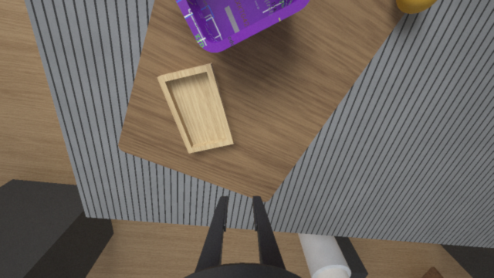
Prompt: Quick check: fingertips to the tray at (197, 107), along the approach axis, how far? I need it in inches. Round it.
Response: 6

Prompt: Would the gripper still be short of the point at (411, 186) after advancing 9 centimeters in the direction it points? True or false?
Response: True

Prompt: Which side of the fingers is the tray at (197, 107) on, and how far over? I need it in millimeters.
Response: left 59

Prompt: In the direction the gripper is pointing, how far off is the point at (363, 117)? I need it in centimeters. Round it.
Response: 16

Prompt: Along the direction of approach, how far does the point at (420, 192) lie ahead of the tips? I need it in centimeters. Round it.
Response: 17

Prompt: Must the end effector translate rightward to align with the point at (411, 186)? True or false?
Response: True

